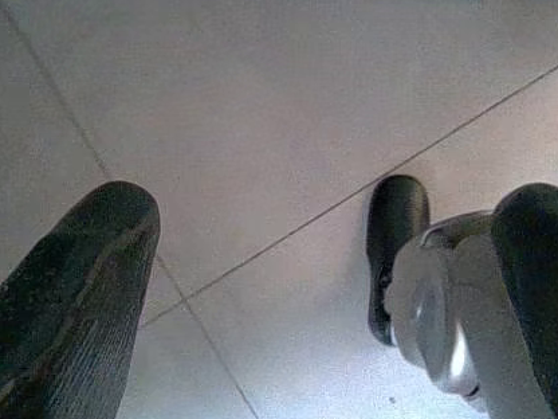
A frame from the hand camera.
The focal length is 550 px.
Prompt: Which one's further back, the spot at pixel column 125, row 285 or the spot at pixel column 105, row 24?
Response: spot at pixel column 105, row 24

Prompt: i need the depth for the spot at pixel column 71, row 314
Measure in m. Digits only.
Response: 0.065

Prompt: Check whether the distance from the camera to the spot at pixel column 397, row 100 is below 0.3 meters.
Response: Nope

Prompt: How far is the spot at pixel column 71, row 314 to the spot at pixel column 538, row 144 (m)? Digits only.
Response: 0.604

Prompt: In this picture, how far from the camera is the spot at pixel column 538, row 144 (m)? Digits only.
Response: 0.580

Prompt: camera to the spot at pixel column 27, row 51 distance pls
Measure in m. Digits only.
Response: 0.649

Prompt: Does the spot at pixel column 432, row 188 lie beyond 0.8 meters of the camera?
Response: Nope

